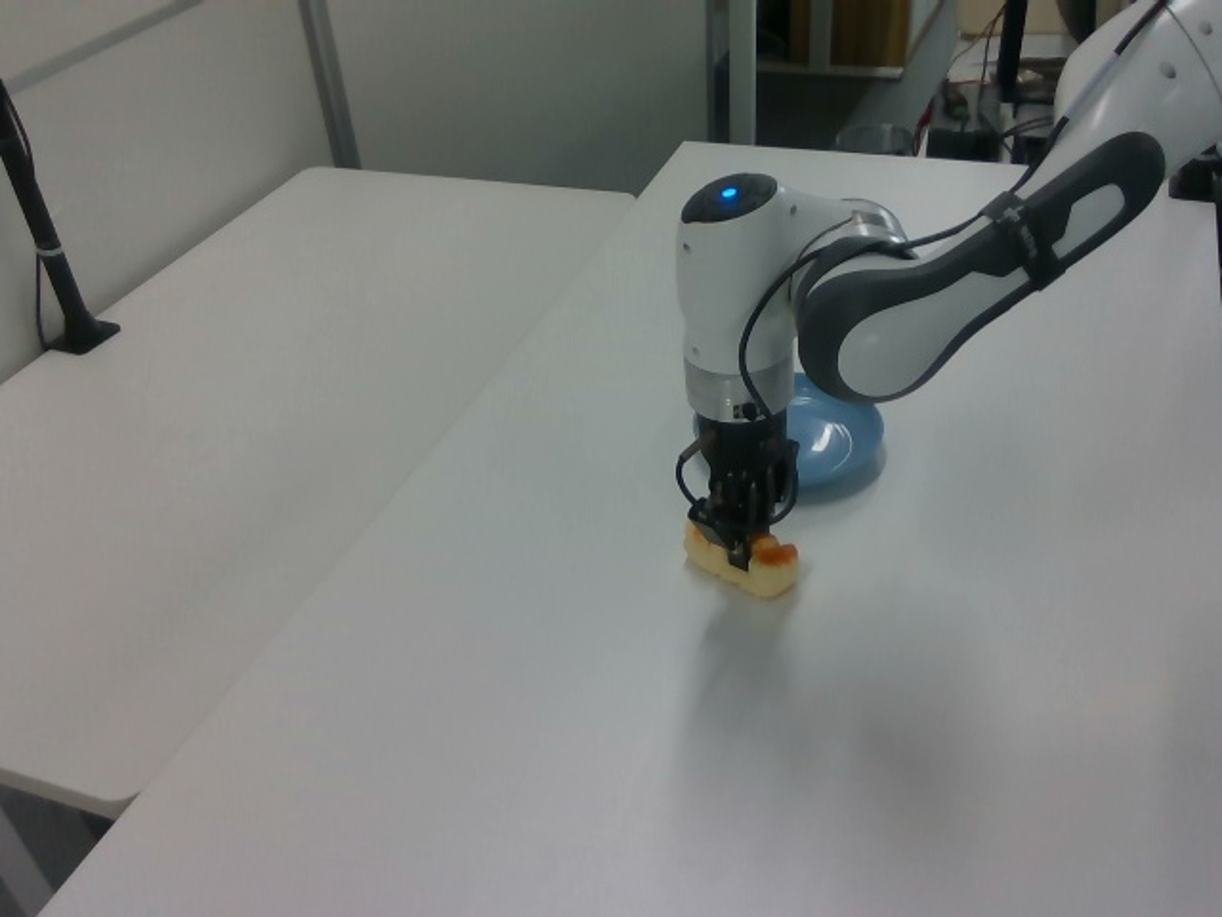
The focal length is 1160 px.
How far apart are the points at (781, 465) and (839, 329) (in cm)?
27.5
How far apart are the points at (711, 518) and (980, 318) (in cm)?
28.3
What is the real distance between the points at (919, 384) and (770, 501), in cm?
24.5
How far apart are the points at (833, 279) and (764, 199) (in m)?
0.077
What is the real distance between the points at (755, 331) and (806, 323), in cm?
7.2
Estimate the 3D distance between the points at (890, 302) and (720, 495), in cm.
26.2
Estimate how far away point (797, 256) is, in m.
0.848
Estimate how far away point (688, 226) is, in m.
0.828
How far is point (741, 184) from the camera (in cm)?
83.1
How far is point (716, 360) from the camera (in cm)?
87.6
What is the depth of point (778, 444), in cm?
94.3
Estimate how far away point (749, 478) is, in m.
0.975
